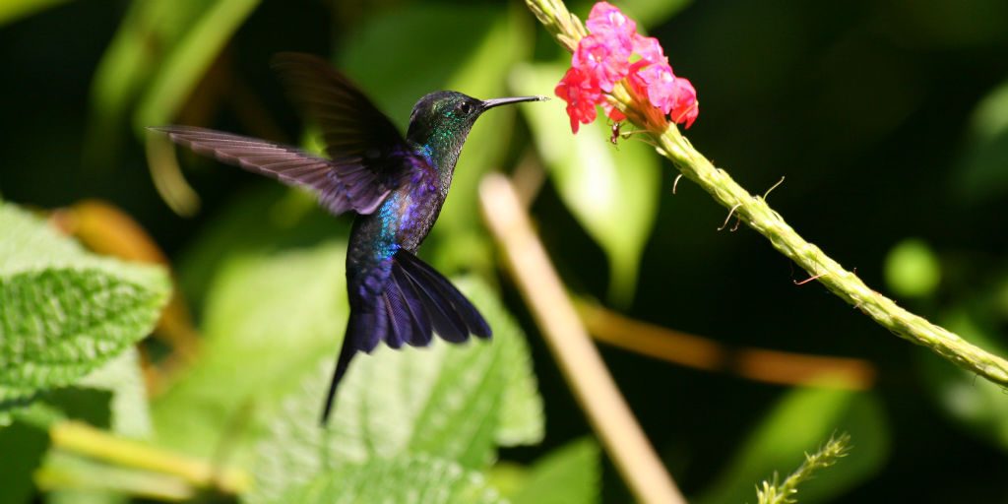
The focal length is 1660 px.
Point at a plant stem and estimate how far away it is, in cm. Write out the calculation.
Pixel: (724, 352)
Endpoints: (582, 319), (872, 383)
Apparent size = sqrt((872 - 582)^2 + (383 - 319)^2) = 297 px
Real size: about 11.2 cm
Depth = focal length * real size / apparent size = 1660 * 11.2 / 297 = 62.6 cm
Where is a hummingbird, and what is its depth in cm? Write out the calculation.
Pixel: (374, 195)
Endpoints: (304, 55), (447, 340)
Apparent size = sqrt((447 - 304)^2 + (340 - 55)^2) = 319 px
Real size: about 7.0 cm
Depth = focal length * real size / apparent size = 1660 * 7.0 / 319 = 36.4 cm
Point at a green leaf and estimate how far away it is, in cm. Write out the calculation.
Pixel: (597, 177)
Endpoints: (533, 67), (633, 292)
Apparent size = sqrt((633 - 533)^2 + (292 - 67)^2) = 246 px
Real size: about 8.3 cm
Depth = focal length * real size / apparent size = 1660 * 8.3 / 246 = 56.0 cm
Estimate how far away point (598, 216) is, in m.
0.548
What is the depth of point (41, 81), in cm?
84.4
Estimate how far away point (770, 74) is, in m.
0.680
